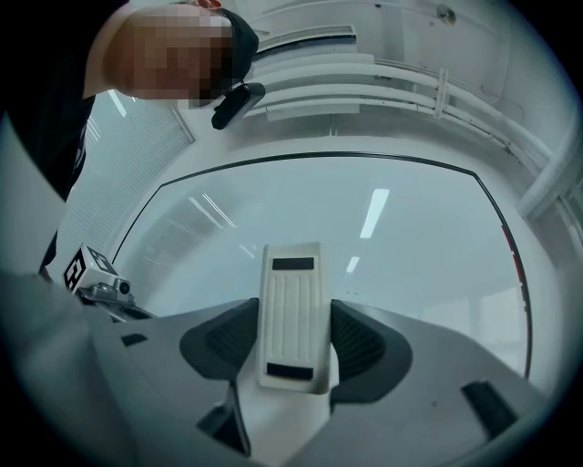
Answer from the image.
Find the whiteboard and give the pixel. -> 365,228
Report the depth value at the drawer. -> no drawer in view
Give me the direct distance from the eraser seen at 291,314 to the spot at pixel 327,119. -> around 66.2 inches
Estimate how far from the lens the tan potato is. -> not found
